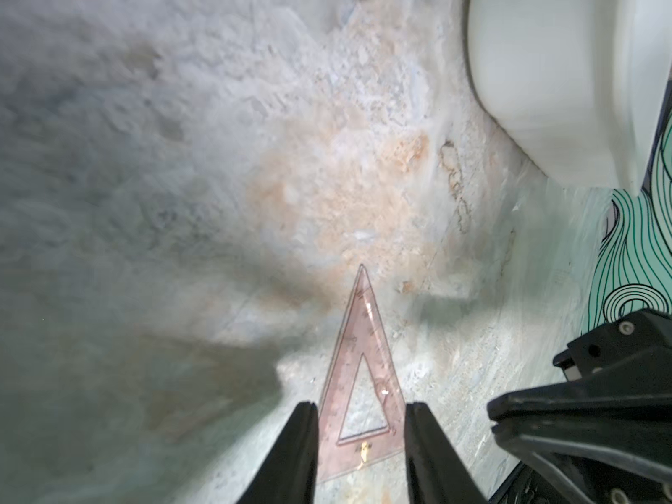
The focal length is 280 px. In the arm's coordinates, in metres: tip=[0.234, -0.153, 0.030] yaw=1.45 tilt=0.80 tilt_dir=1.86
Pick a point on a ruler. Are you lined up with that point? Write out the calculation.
Ruler: at (354, 452)
Where the gripper would land if lowered vertically: (320, 384)
Gap right in the image ≈ 0.020 m
Gap up in the image ≈ -0.044 m
Image right, in the arm's axes = (cos(yaw), sin(yaw)) = (cos(1.45), sin(1.45)) = (0.121, 0.993)
Image up, in the arm's axes = (-sin(yaw), cos(yaw)) = (-0.993, 0.121)
Move = gap right × image right + gap up × image up = 0.020 × (0.121, 0.993) + (-0.044) × (-0.993, 0.121) = (0.046, 0.015) m
New position = tip + move = (0.234, -0.153) + (0.046, 0.015) = (0.280, -0.138) m
Length of the move = √(0.046² + 0.015²) = 0.048 m
Lined up (within 0.02 m)? 0.048 ≥ 0.02, so no
